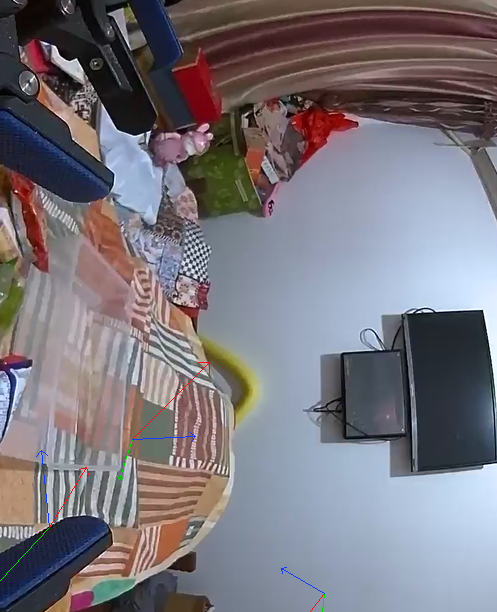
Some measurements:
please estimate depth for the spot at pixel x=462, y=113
1.90 m.
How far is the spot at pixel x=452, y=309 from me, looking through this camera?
1.69 m.
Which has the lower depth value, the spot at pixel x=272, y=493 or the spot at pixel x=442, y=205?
The spot at pixel x=272, y=493.
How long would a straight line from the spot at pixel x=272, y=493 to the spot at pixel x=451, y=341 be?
1.10 m.
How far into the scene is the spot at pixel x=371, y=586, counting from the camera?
1.28 m.
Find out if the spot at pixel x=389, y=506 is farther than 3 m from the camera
No.
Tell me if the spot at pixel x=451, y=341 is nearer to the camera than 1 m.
No.
